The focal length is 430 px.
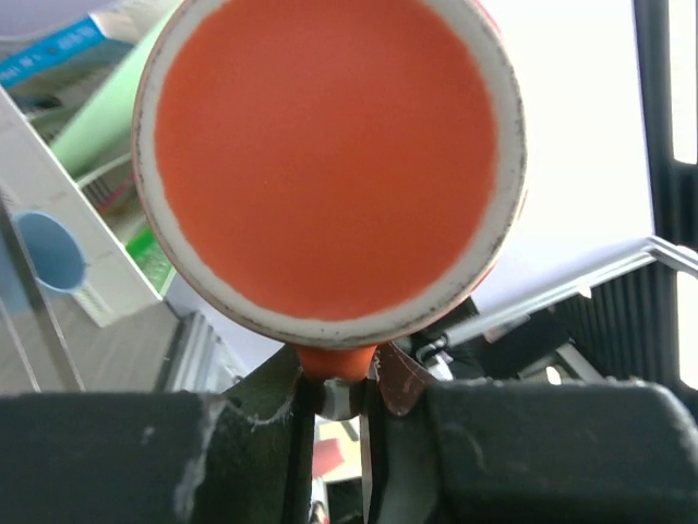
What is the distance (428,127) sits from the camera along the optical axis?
77 mm

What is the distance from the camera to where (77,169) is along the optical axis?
0.569 meters

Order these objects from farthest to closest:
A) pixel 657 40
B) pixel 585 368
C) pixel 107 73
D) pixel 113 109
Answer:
1. pixel 585 368
2. pixel 657 40
3. pixel 107 73
4. pixel 113 109

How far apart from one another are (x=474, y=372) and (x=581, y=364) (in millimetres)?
3723

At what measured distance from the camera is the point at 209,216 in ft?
0.259

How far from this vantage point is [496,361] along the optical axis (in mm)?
1008

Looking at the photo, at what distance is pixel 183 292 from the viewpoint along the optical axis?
79.2cm

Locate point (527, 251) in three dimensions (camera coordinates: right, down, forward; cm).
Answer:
(35.8, -2.6, 86.4)

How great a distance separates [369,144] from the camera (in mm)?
77

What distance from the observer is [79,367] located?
483mm

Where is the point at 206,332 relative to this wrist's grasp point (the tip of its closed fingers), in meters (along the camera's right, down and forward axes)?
(-0.270, 0.111, 0.666)

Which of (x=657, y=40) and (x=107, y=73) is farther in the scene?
(x=657, y=40)

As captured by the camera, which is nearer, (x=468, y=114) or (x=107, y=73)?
(x=468, y=114)

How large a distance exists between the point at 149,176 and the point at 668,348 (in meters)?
3.571

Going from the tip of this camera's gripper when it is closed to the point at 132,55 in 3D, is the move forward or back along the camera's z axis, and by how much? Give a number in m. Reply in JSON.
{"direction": "forward", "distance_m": 0.280}

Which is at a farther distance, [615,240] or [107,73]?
[615,240]

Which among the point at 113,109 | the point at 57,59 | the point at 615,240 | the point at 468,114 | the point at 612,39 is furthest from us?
the point at 615,240

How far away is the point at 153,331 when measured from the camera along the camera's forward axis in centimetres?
65.9

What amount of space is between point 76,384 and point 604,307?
386.9cm

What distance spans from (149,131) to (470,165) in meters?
0.059

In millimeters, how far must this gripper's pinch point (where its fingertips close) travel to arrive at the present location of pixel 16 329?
434

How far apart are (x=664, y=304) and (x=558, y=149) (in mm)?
2624

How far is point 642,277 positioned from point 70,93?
333.2 centimetres

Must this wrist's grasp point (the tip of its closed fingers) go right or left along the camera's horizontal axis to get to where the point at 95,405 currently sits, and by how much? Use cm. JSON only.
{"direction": "left", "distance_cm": 1.7}

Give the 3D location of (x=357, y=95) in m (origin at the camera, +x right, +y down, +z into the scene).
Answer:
(0.001, -0.031, 0.077)

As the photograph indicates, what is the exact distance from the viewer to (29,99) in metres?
0.489

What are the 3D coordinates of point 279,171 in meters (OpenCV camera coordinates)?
(-0.013, -0.017, 0.078)
